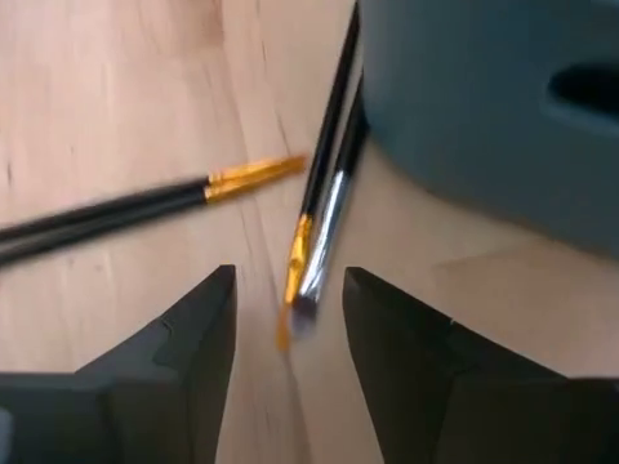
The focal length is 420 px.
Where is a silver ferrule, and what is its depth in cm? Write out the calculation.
Pixel: (310, 289)
Edge pixels: (307, 298), (345, 173)
Size in pixels = sqrt((345 - 307)**2 + (298 - 173)**2) = 131 px
Physical size ~ 4.2 cm
Distance from the camera = focal length * physical size / size in pixels = 420 * 4.2 / 131 = 13.5 cm
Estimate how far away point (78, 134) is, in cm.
15.7
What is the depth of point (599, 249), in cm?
11.6
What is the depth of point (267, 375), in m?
0.117
